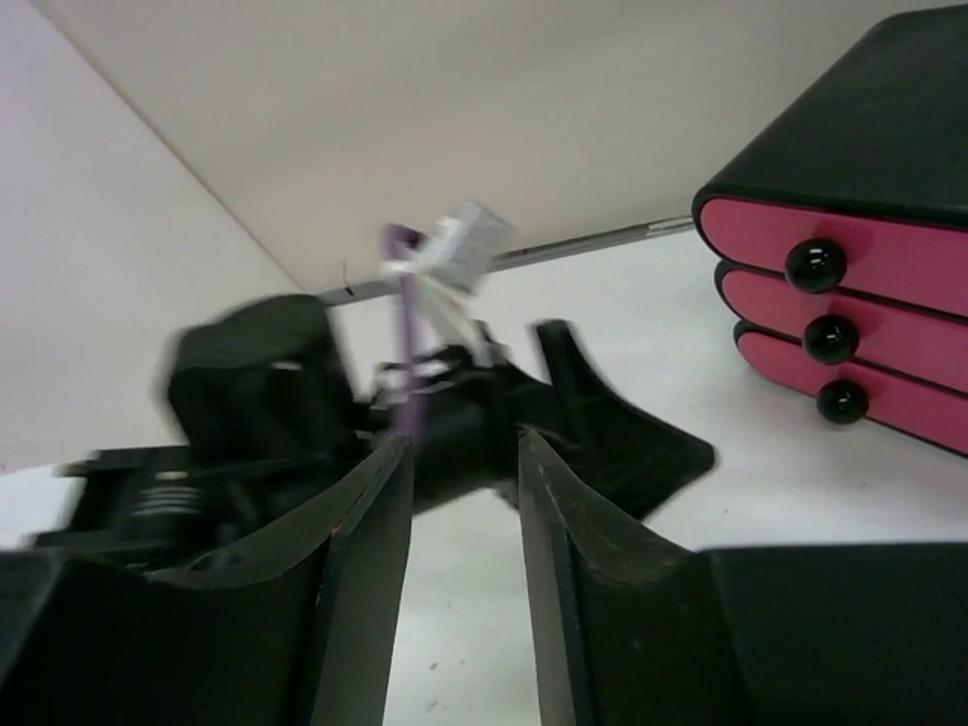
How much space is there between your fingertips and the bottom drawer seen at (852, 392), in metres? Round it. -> Around 0.33 m
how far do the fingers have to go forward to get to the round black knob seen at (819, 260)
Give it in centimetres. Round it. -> Around 16 cm
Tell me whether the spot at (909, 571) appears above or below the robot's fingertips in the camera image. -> Below
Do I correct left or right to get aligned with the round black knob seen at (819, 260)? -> Right
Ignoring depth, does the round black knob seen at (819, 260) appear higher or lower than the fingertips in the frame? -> Higher
